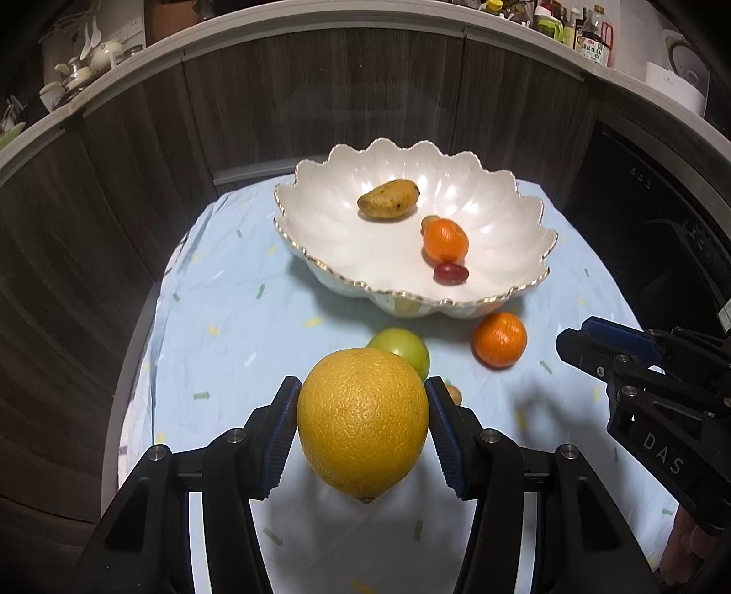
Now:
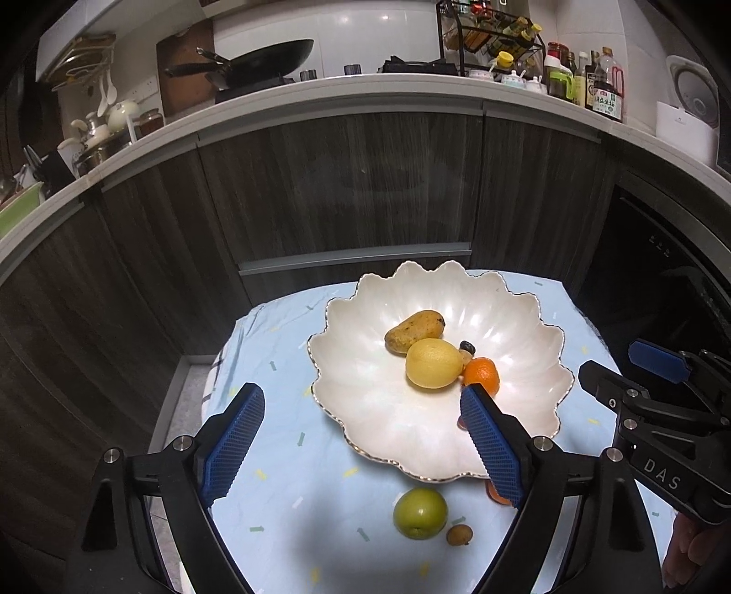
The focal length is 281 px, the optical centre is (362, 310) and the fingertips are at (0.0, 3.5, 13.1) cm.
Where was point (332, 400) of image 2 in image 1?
[299, 241]
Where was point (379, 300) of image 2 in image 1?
[352, 169]
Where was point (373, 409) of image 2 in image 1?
[342, 259]
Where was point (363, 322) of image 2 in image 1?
[335, 187]
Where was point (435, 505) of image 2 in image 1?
[413, 346]
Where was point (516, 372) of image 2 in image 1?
[493, 240]
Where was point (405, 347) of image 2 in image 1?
[381, 209]
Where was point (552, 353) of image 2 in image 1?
[530, 221]
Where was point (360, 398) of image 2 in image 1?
[329, 249]
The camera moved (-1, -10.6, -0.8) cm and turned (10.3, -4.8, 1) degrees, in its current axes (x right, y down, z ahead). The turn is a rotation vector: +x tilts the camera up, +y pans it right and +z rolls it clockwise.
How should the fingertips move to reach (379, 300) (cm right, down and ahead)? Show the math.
Match in image 1: (352, 169)
Lens distortion: too large to triangulate
Estimated depth: about 36.2 cm
Right of the camera: about 2.3 cm
Down from the camera: about -1.4 cm
Offset = (right, down, depth) - fingertips = (2.3, -1.4, 36.2) - (0.0, 3.5, 13.1) = (2.3, -4.9, 23.1) cm
Between the fingers? no
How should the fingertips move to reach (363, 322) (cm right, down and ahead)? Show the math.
Match in image 1: (335, 187)
Lens distortion: too large to triangulate
Estimated depth: about 35.0 cm
Right of the camera = (x - centre x) * depth / focal length = (363 - 362) * 35.0 / 281 = 0.1 cm
Down from the camera = (y - centre y) * depth / focal length = (322 - 310) * 35.0 / 281 = 1.5 cm
Offset = (right, down, depth) - fingertips = (0.1, 1.5, 35.0) - (0.0, 3.5, 13.1) = (0.1, -2.0, 21.9) cm
Between the fingers? no
